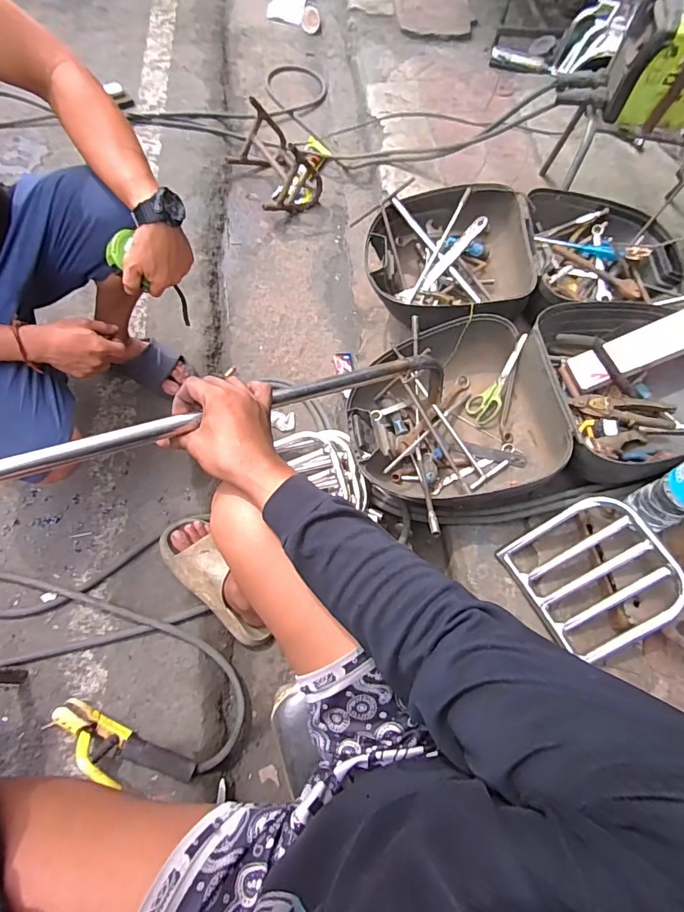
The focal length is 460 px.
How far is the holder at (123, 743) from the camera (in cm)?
76.1
